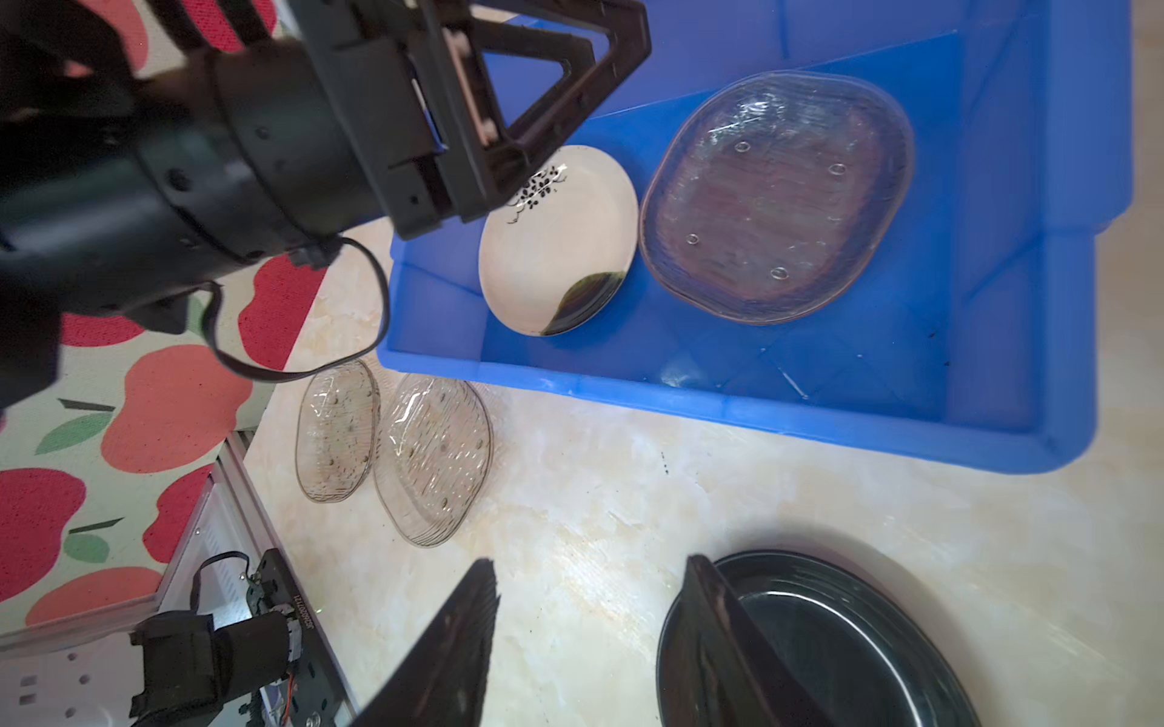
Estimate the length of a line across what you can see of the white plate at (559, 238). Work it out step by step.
Physical size ~ 14.9 cm
Edges: (492, 311), (630, 182)
Size in the image = sqrt((630 - 492)**2 + (311 - 182)**2) = 189 px
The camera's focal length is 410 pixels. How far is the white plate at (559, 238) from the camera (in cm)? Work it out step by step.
Depth = focal length * physical size / size in the image = 410 * 14.9 / 189 = 32.3 cm
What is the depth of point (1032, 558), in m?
0.19
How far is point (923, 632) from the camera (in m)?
0.19
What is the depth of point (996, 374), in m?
0.16
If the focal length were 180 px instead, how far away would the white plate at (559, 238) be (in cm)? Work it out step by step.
Depth = focal length * physical size / size in the image = 180 * 14.9 / 189 = 14.2 cm
